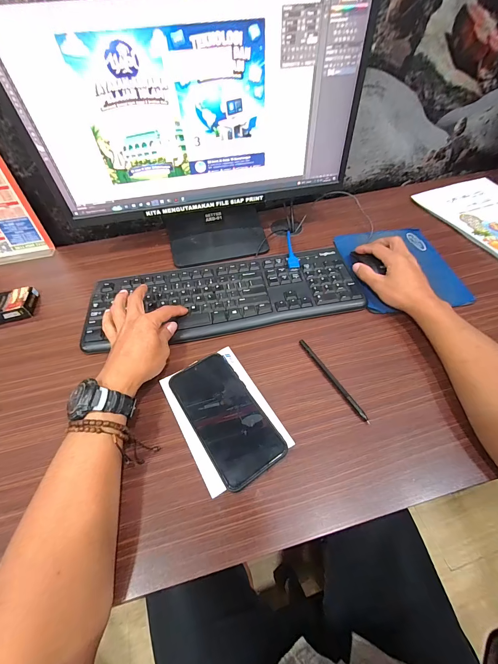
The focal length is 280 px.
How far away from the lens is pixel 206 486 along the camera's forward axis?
306 mm

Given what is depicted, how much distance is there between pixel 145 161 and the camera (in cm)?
45.1

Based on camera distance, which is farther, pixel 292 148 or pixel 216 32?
pixel 292 148

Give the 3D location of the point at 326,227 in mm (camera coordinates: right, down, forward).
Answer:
(167, -226, 611)

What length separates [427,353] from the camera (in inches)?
15.58

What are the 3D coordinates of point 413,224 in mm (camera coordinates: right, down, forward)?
(347, -227, 598)

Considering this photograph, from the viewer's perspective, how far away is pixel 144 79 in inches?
14.93

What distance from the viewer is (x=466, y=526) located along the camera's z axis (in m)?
0.888

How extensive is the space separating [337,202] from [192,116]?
341mm

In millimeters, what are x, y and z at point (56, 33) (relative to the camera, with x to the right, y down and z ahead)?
(-227, -352, 335)

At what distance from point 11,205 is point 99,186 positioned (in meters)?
0.209

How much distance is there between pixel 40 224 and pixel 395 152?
79.3cm

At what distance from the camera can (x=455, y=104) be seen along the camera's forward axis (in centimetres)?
61.8

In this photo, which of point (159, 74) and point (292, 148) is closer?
point (159, 74)

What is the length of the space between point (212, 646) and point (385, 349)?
0.513 meters

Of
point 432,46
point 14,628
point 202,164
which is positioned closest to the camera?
point 14,628

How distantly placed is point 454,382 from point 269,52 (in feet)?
1.630

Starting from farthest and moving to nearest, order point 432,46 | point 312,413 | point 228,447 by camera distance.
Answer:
1. point 432,46
2. point 312,413
3. point 228,447

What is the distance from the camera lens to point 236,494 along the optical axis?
0.302 m

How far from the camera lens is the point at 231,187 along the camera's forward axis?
506mm

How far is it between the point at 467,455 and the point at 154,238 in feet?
2.079

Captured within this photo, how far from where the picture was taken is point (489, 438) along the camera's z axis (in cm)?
30.8

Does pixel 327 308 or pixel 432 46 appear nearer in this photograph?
pixel 327 308
